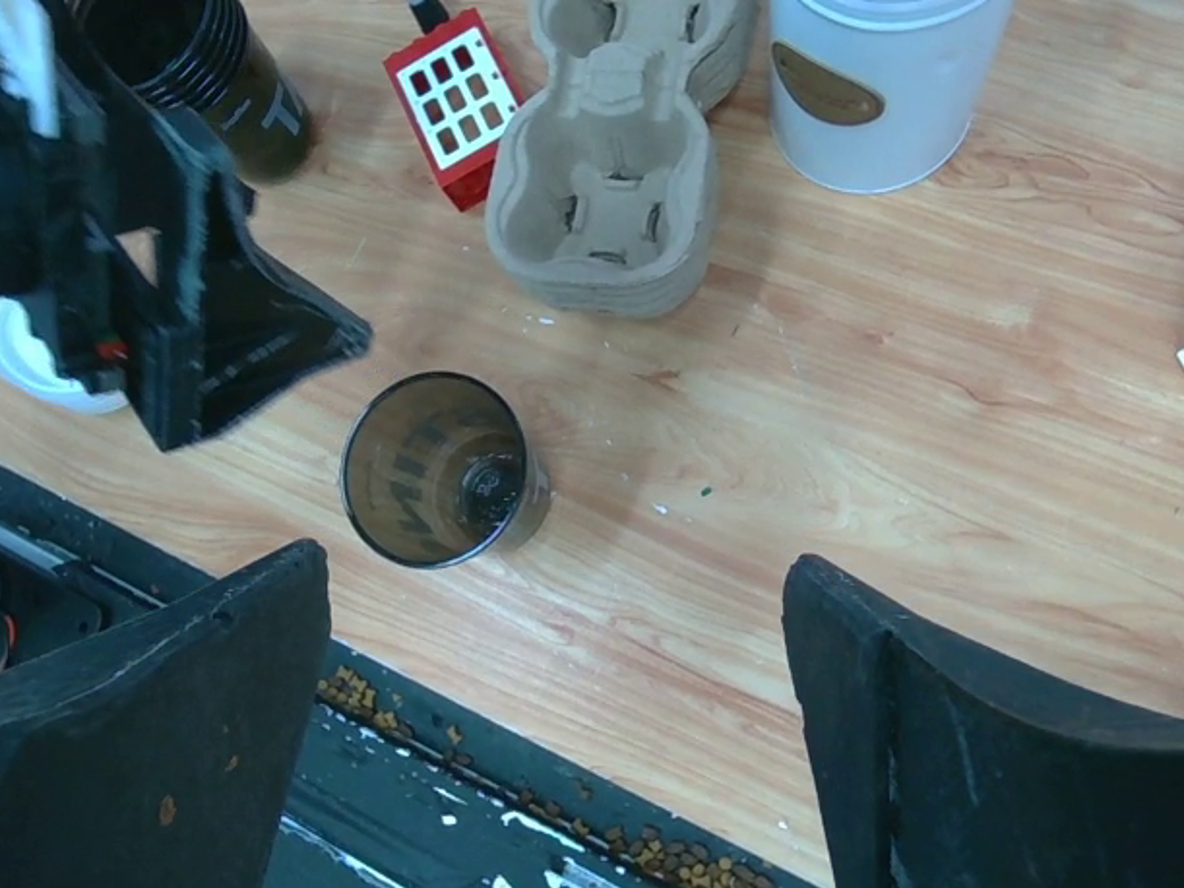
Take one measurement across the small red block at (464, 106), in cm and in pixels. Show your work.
Real size ≈ 6.2 cm
Edges: (414, 132), (511, 84)
Size in pixels = √((511 - 414)² + (132 - 84)²) = 108 px
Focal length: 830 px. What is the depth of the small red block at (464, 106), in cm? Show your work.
Distance from the camera = focal length · real size / size in pixels = 830 · 6.2 / 108 = 47.6 cm
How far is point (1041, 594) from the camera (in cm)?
39.0
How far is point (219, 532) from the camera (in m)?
0.496
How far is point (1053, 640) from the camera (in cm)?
38.5
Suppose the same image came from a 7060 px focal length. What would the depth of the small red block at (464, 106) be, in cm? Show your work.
Distance from the camera = focal length · real size / size in pixels = 7060 · 6.2 / 108 = 405.3 cm
